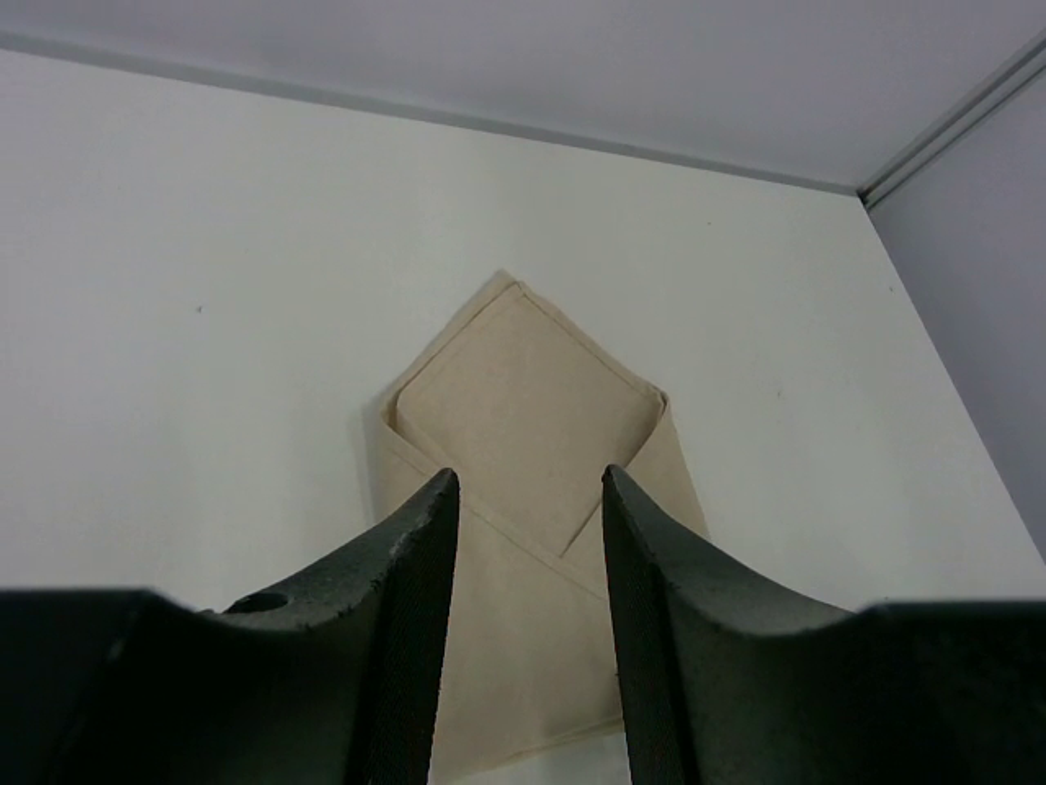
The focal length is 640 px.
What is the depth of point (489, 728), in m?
0.370
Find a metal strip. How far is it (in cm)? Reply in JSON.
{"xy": [971, 105], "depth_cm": 74.6}
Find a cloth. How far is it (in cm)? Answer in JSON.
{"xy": [514, 401], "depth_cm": 47.7}
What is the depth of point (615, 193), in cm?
63.1
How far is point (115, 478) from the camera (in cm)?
34.8
